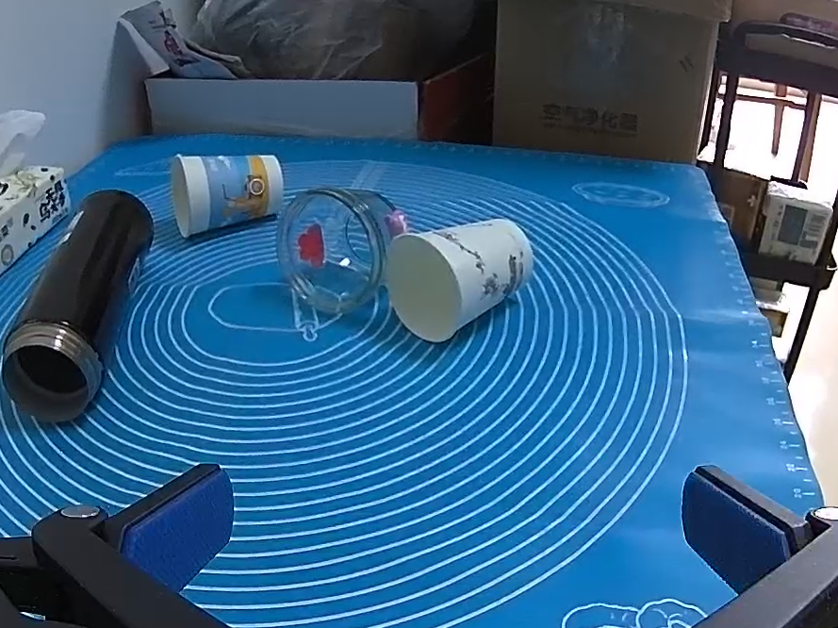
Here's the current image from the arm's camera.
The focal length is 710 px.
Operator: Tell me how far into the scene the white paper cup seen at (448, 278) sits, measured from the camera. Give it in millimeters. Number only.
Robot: 416
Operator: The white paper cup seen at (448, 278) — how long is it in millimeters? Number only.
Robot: 95
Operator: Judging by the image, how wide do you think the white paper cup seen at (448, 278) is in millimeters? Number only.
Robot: 59
